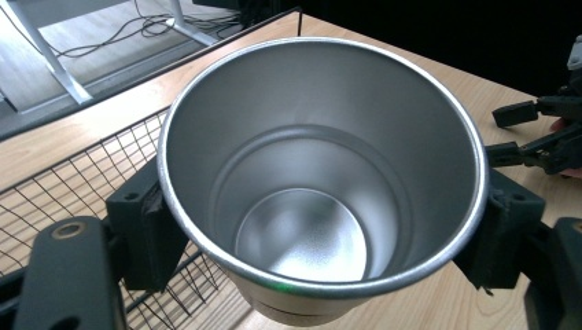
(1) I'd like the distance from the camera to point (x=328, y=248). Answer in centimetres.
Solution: Roughly 12.1 cm from the viewpoint.
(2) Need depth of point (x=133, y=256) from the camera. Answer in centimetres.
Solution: Close to 7.4 cm.
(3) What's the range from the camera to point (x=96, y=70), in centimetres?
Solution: About 165.8 cm from the camera.
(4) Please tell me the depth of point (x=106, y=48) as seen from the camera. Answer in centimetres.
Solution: The camera is 180.7 cm from point (x=106, y=48).
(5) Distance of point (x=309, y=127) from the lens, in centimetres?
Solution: I'd say 11.9 cm.
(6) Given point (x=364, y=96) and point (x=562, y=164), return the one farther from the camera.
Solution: The farther one is point (x=562, y=164).
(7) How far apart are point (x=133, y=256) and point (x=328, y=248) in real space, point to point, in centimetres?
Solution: Best guess: 7.3 cm.
